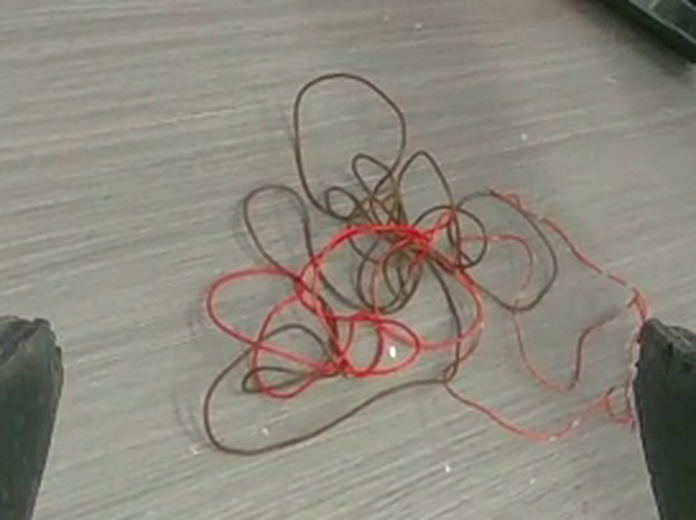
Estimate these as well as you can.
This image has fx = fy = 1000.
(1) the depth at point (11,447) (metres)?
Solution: 0.131 m.
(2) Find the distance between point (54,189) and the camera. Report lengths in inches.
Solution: 17.8 in.
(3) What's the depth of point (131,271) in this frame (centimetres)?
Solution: 45.3 cm.
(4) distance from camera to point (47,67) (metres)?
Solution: 0.471 m.
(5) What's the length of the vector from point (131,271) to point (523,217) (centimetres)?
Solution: 23.1 cm.
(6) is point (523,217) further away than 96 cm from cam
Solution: No.
